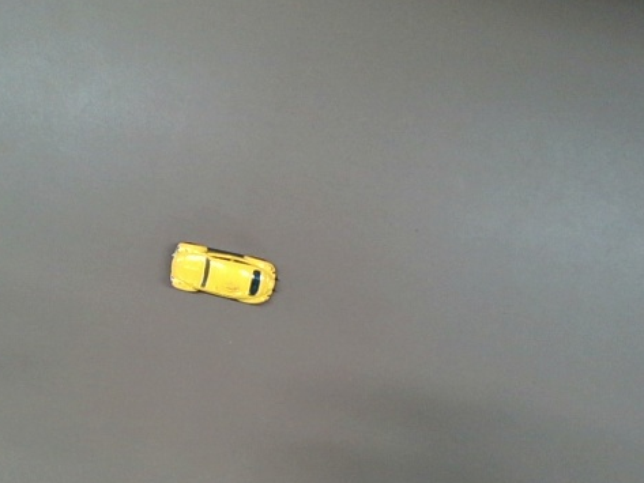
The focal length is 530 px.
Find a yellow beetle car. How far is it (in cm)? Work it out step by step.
Location: (202, 268)
Opposite edges: (172, 263), (275, 284)
Span in the image = √((275 - 172)² + (284 - 263)²) = 105 px
Real span ≈ 10.5 cm
Depth = focal length · real span / span in the image = 530 · 10.5 / 105 = 53.0 cm
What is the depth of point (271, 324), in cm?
56.0
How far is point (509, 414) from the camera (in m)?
0.568
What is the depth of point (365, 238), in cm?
54.1
